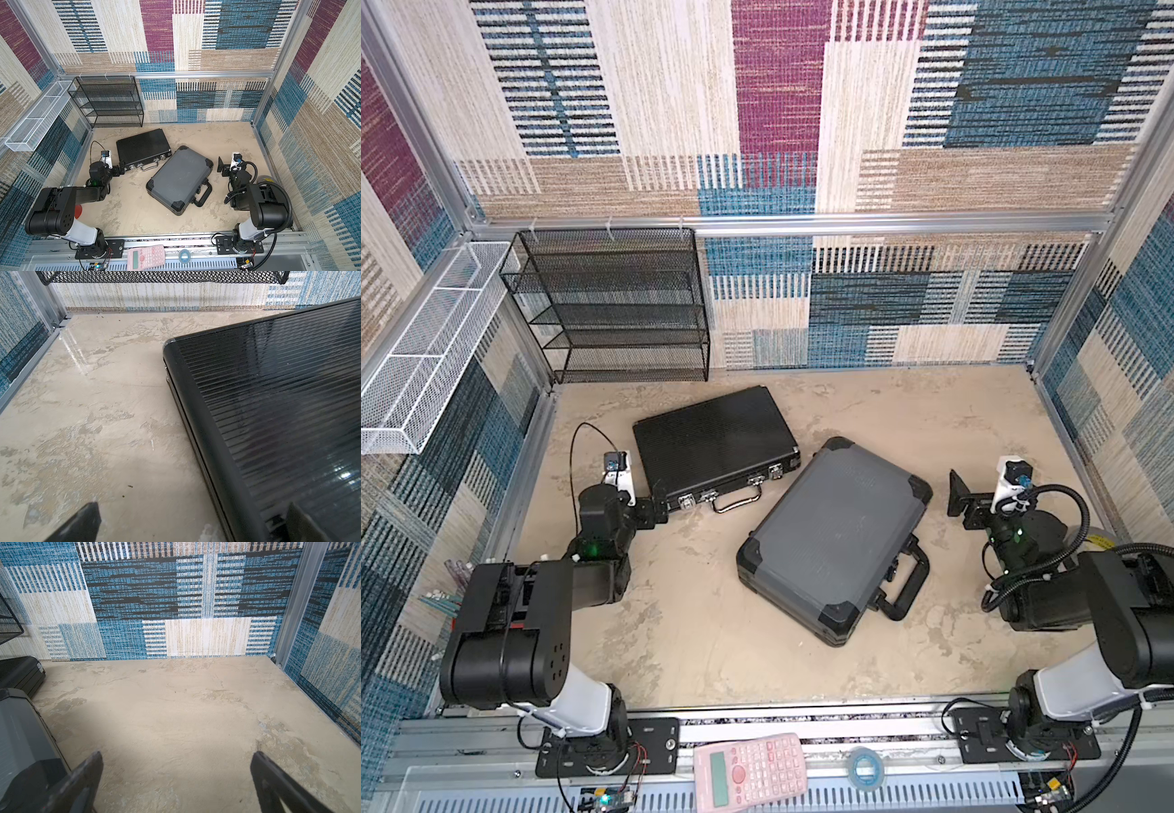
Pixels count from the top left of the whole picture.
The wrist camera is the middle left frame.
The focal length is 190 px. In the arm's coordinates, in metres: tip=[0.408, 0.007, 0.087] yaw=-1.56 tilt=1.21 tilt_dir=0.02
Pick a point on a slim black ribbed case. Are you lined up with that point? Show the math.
Slim black ribbed case: at (342, 412)
Where the gripper would land if lowered vertically: (194, 537)
Error right in the image ≈ 0.109 m
Error up in the image ≈ 0.062 m
Image right, in the arm's axes = (cos(yaw), sin(yaw)) = (cos(-1.56), sin(-1.56)) = (0.011, -1.000)
Image up, in the arm's axes = (-sin(yaw), cos(yaw)) = (1.000, 0.011)
Move = error right × image right + error up × image up = 0.109 × (0.011, -1.000) + 0.062 × (1.000, 0.011) = (0.063, -0.108) m
Goal = tip + move = (0.408, 0.007) + (0.063, -0.108) = (0.471, -0.101) m
Length of the move = √(0.063² + (-0.108)²) = 0.125 m
Lined up (within 0.02 m)? 0.125 ≥ 0.02, so no
